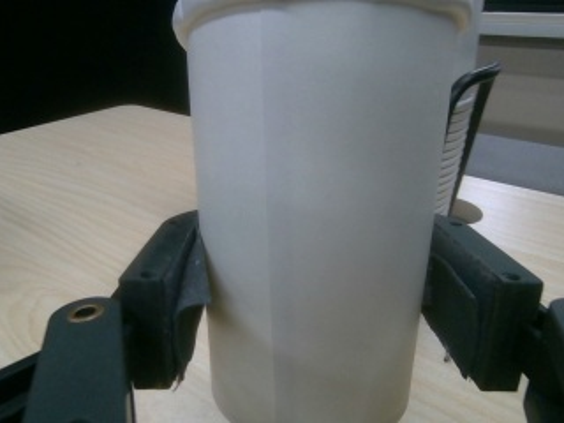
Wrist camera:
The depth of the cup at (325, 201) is 6 centimeters.
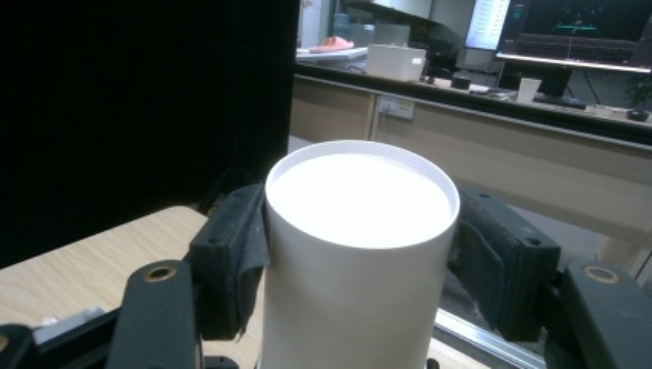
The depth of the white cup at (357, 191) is 10 centimeters.
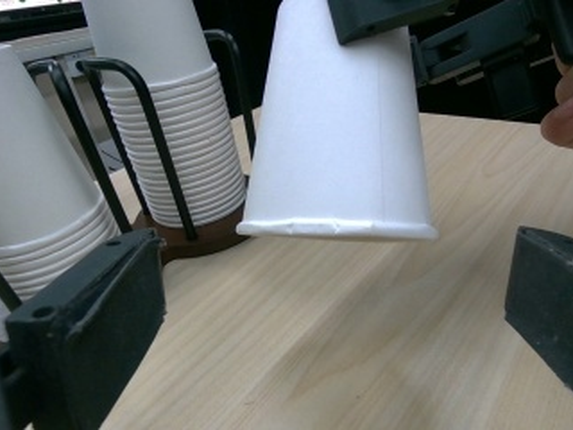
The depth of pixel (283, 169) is 13 centimeters.
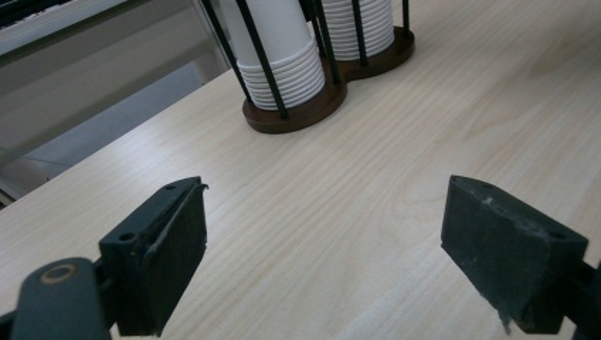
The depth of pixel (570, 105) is 21 centimeters.
